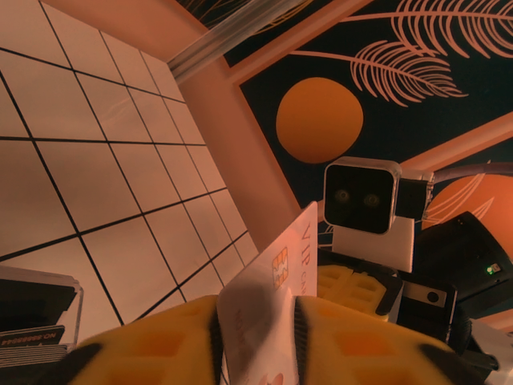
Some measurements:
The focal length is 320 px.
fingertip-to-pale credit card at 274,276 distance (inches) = 0.5
